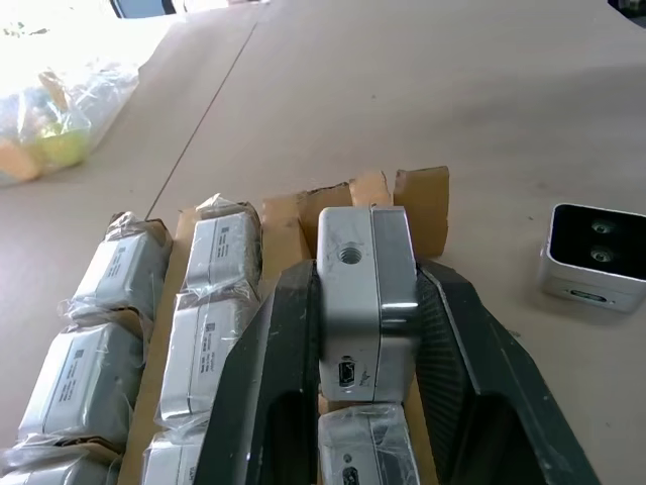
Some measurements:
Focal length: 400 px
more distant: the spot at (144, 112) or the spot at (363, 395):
The spot at (144, 112)
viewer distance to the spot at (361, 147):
0.281 m
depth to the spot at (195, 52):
0.484 m
